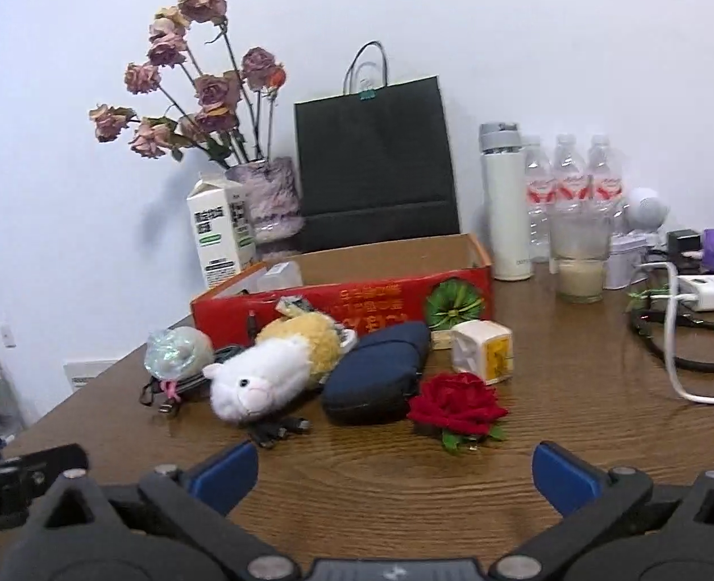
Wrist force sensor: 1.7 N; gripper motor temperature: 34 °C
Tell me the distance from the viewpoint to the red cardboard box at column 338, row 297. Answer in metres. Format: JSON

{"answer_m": 0.415}

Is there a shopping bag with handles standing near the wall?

Yes, there is.

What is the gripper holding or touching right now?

The gripper isn't holding anything; its fingers are open and empty.

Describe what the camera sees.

A brown wooden table against a white wall holds a mix of items, including a red open box, a plush toy, a dark blue pouch and a red artificial-looking rose. Behind them are a vase of dried-looking flowers, a black paper bag, a white flask and several clear bottles. Cables and a white plug block sit on the right, and the gripper's blue-padded fingers show at the bottom.

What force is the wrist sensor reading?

1.7 N

